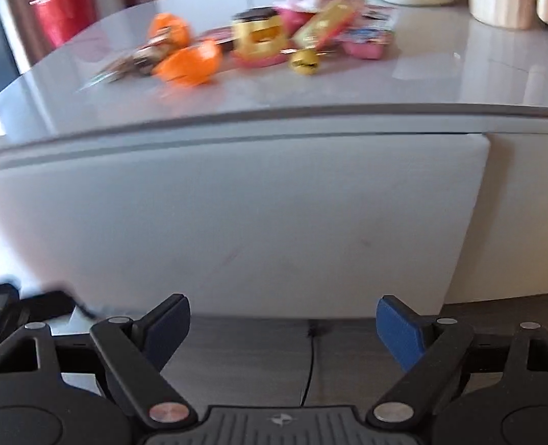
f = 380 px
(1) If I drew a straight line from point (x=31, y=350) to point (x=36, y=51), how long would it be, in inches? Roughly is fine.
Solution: Approximately 78in.
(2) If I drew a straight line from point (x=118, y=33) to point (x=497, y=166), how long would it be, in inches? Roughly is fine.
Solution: Approximately 23in.
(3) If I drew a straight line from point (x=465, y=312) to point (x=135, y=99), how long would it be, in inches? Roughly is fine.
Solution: Approximately 17in.
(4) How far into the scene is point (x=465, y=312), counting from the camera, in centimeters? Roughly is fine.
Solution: Approximately 41cm.
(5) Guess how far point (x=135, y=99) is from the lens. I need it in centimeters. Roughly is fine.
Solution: Approximately 32cm.
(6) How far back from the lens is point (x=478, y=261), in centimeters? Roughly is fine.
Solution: Approximately 35cm.
